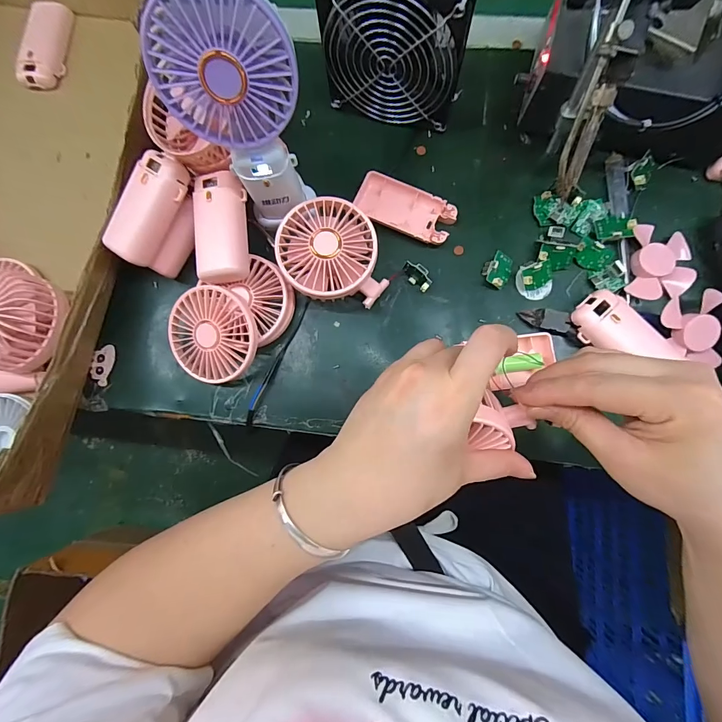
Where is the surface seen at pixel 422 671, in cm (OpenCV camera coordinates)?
(3.4, 17.0, 20.2)

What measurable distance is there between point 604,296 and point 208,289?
348 millimetres

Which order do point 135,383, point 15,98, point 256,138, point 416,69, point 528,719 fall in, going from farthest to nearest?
1. point 15,98
2. point 135,383
3. point 416,69
4. point 256,138
5. point 528,719

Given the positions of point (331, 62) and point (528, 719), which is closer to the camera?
point (528, 719)

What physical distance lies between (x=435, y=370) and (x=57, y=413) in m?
0.343

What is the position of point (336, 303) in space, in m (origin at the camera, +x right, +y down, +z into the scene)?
(-0.024, -0.056, 0.354)

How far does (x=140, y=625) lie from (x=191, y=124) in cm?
31.8

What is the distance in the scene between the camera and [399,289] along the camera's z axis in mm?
351

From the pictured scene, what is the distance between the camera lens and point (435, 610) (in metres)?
0.271

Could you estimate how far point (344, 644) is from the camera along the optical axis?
21.3cm

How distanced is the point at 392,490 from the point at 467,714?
11.4 centimetres

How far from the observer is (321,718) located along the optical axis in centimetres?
17.0

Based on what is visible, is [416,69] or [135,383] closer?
[416,69]

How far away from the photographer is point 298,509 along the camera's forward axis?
20.4 cm

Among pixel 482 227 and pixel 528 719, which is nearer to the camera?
pixel 528 719

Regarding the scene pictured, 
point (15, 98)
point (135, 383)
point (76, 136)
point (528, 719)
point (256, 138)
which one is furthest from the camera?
point (76, 136)

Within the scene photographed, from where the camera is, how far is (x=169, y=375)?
357 mm

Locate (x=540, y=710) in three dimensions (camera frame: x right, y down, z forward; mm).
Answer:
(93, 181, 191)

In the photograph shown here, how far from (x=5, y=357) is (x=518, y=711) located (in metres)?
0.442

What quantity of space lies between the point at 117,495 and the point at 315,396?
1141 mm

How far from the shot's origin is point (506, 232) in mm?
348

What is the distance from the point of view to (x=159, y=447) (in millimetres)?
1065

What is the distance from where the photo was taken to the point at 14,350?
1.021ft
